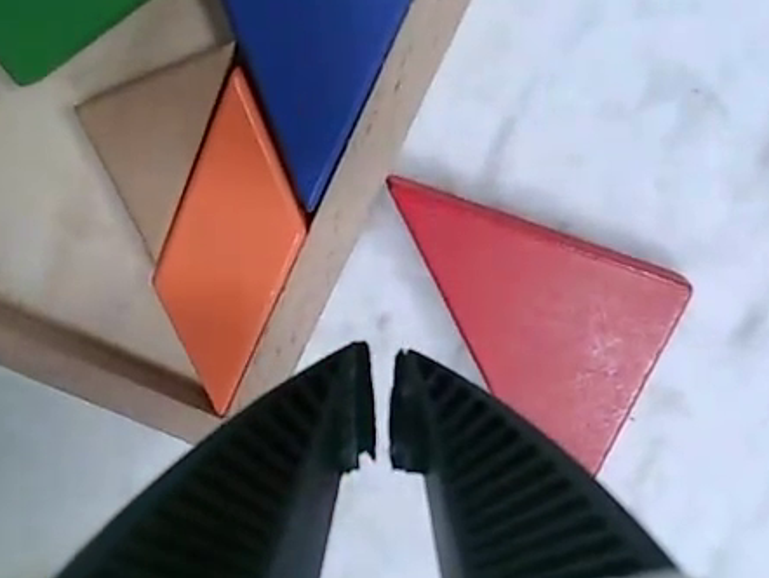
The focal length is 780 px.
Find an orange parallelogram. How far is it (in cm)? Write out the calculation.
Position in the image: (237, 235)
Opposite edges: (174, 220), (291, 264)
Span in pixels = √((291 − 174)² + (264 − 220)²) = 125 px
True span ≈ 2.5 cm
Distance from the camera = focal length × true span ÷ span in pixels = 780 × 2.5 ÷ 125 = 15.6 cm
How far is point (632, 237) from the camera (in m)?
0.173
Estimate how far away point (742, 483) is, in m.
0.196
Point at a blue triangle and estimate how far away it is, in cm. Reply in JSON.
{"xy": [314, 9], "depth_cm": 14.8}
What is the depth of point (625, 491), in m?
0.196
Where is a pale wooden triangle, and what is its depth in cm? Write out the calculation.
Position in the image: (148, 124)
Opposite edges: (77, 110), (197, 154)
Span in pixels = √((197 − 77)² + (154 − 110)²) = 128 px
True span ≈ 2.5 cm
Distance from the camera = focal length × true span ÷ span in pixels = 780 × 2.5 ÷ 128 = 15.2 cm
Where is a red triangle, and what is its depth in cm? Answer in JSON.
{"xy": [566, 319], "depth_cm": 17.1}
